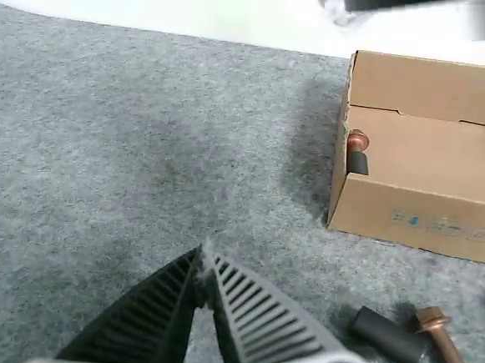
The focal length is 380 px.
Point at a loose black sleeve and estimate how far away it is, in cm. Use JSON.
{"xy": [385, 335], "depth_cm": 18.6}
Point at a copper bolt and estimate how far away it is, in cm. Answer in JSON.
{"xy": [445, 354], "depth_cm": 18.7}
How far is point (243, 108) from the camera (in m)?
0.335
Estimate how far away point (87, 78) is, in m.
0.361
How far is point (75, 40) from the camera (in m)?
0.410
